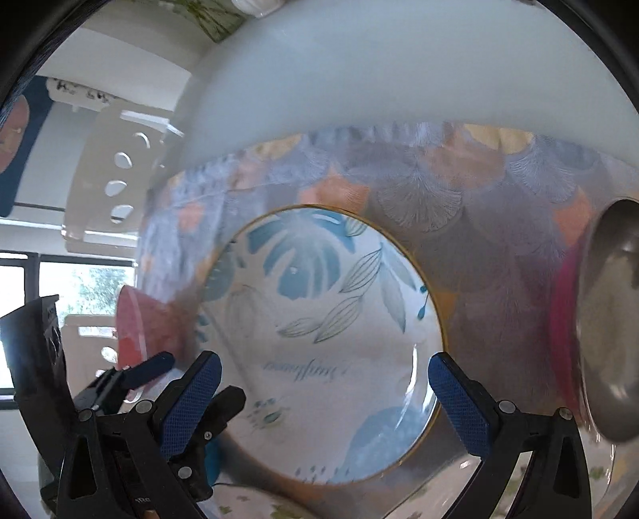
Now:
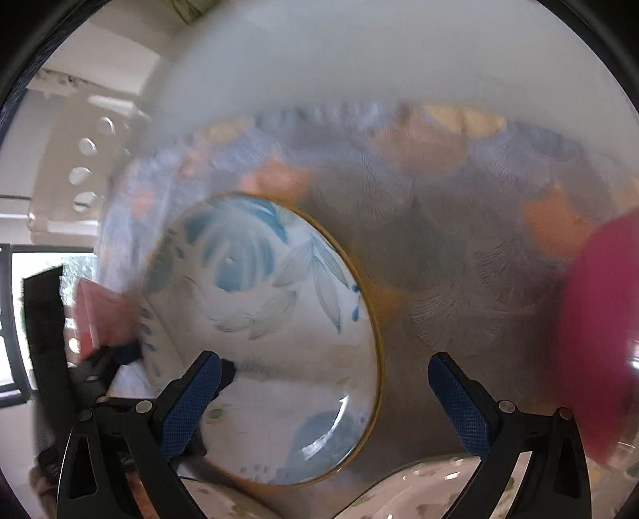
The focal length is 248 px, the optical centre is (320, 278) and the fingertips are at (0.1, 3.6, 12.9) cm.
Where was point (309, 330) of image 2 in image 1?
[373, 331]
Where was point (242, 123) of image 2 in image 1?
[296, 140]
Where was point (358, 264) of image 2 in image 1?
[421, 269]
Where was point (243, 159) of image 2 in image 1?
[301, 174]
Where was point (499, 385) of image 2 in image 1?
[541, 377]
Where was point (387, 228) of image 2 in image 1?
[442, 236]
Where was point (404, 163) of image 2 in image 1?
[452, 177]
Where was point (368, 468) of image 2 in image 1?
[425, 461]
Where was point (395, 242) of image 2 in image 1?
[449, 248]
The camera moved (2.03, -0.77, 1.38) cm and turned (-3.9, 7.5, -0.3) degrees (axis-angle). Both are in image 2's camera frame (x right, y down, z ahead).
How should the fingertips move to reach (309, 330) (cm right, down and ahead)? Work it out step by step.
Same point in image 1: (373, 331)
Lens distortion: too large to triangulate
Depth ≈ 14.6 cm
Right of the camera = (x − centre x) × depth / focal length = (309 − 320) × 14.6 / 248 = -0.6 cm
Down from the camera = (y − centre y) × depth / focal length = (330 − 278) × 14.6 / 248 = 3.1 cm
Offset = (right, down, depth) − fingertips = (-0.6, 3.1, 14.6) − (0.1, 3.6, 12.9) = (-0.7, -0.5, 1.7) cm
Between the fingers? no
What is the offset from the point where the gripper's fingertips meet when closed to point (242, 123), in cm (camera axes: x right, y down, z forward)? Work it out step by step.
Same point in image 1: (296, 140)
Lens distortion: too large to triangulate
Depth ≈ 17.4 cm
Right of the camera ≈ -6.7 cm
Down from the camera ≈ -13.4 cm
Offset = (right, down, depth) − fingertips = (-6.7, -13.4, 17.4) − (0.1, 3.6, 12.9) = (-6.8, -17.0, 4.5) cm
Between the fingers? no
